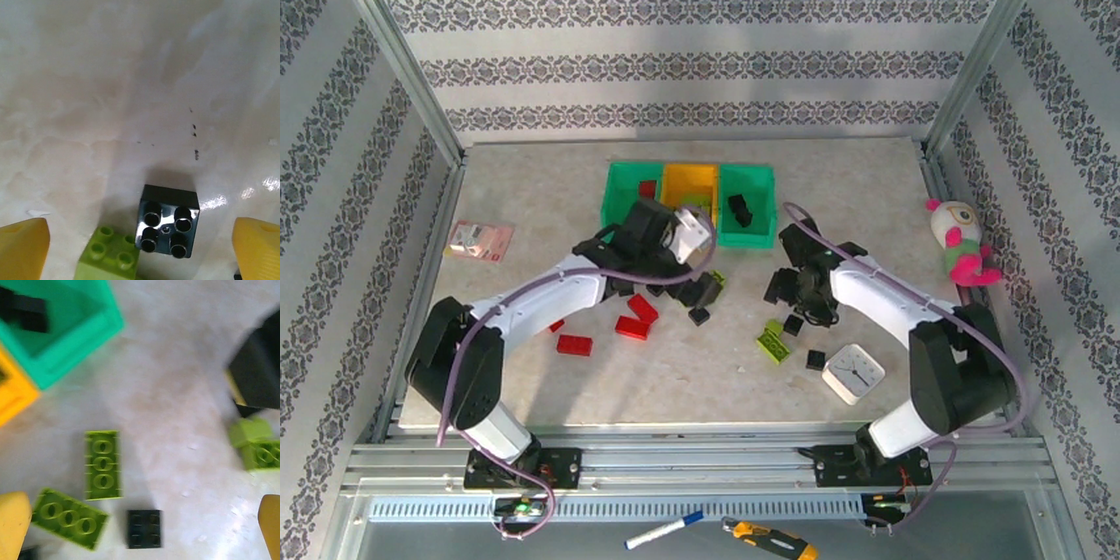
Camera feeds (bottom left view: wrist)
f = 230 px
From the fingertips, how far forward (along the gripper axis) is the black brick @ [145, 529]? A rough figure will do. 7 centimeters.
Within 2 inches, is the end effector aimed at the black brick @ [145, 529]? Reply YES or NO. NO.
